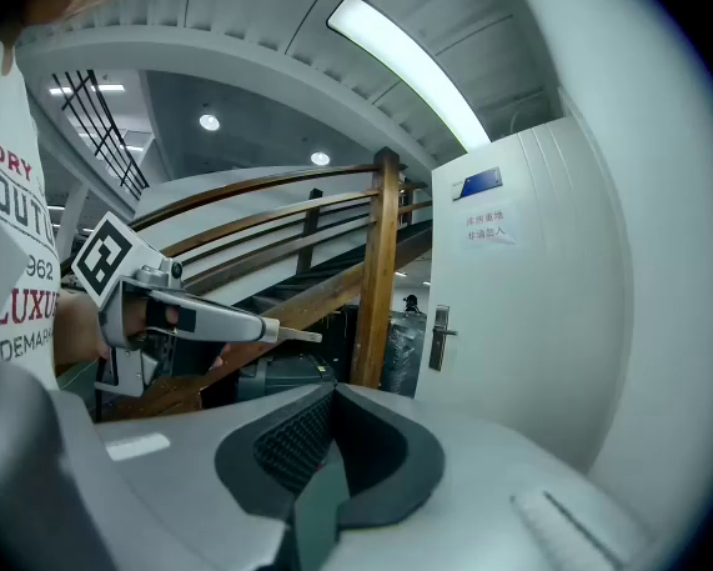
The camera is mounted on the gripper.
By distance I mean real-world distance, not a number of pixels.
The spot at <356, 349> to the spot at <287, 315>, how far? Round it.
around 2ft
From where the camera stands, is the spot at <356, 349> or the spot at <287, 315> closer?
the spot at <287, 315>
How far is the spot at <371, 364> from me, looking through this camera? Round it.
around 4ft
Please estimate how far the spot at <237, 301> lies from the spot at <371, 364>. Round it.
around 6ft
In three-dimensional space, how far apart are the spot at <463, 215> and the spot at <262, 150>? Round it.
around 8ft
